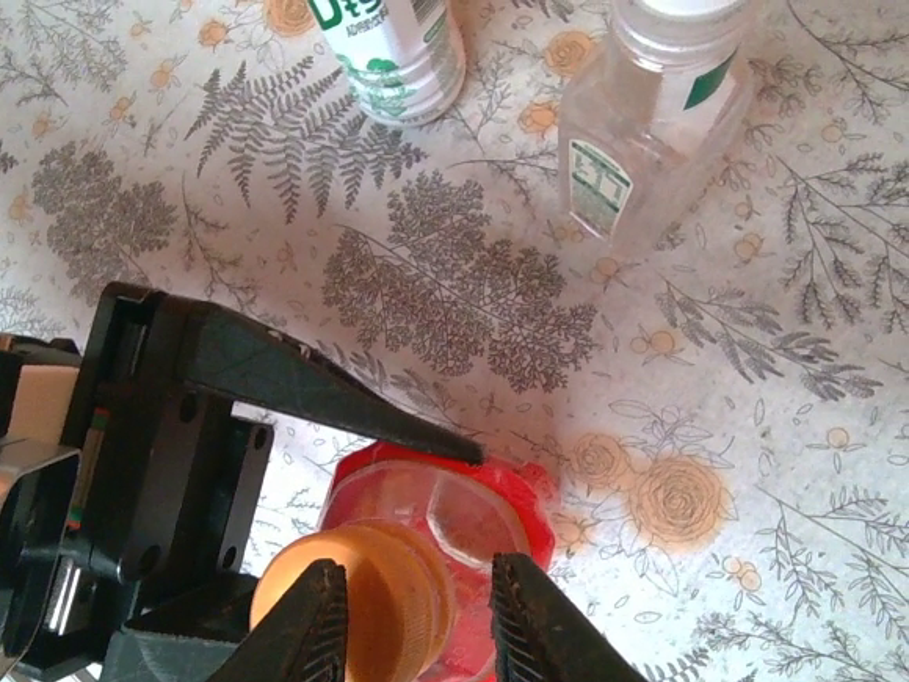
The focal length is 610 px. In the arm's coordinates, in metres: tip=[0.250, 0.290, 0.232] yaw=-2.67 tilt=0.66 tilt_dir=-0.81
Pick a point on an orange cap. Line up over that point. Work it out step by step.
Orange cap: pixel (354, 620)
Going straight down, the gripper lands at: (430, 580)
Gap right in the picture ≈ -0.010 m
Gap up in the picture ≈ -0.005 m
Picture right, in the arm's axes = (cos(yaw), sin(yaw)) = (cos(-2.67), sin(-2.67)) = (-0.891, -0.454)
Picture up, in the arm's axes = (-sin(yaw), cos(yaw)) = (0.454, -0.891)
Move = gap right * picture right + gap up * picture up = -0.010 * (-0.891, -0.454) + (-0.005) * (0.454, -0.891) = (0.007, 0.009) m
Target = tip + move = (0.250, 0.290) + (0.007, 0.009) = (0.257, 0.299) m
Length of the move = sqrt(0.007^2 + 0.009^2) = 0.011 m
Already lined up (within 0.02 m)? 0.011 < 0.02, so yes
